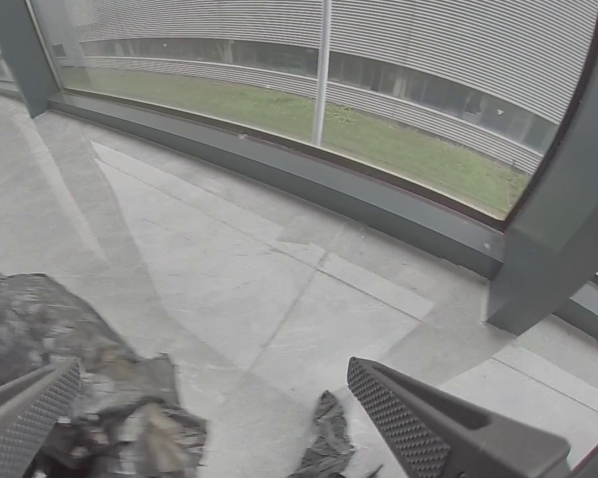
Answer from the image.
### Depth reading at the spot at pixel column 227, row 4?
39.0 cm

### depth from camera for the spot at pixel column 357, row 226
48.2 cm

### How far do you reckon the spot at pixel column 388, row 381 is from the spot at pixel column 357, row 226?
40.8 cm

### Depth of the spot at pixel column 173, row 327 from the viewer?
34.1 cm

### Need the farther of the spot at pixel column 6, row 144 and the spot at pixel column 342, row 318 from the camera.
the spot at pixel column 6, row 144

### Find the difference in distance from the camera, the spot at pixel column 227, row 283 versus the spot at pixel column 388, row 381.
30.8 cm

